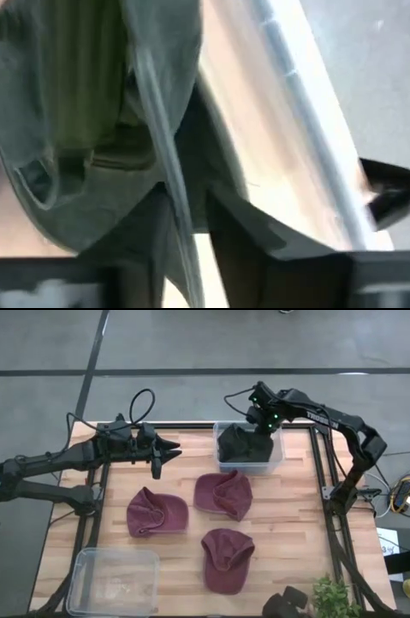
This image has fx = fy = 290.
How far is the hat located at 83,203 from the end of the gripper fingers? Answer in a sentence.
Answer:
Measured from the fingertips, the hat located at 83,203 is 3.3 inches away.
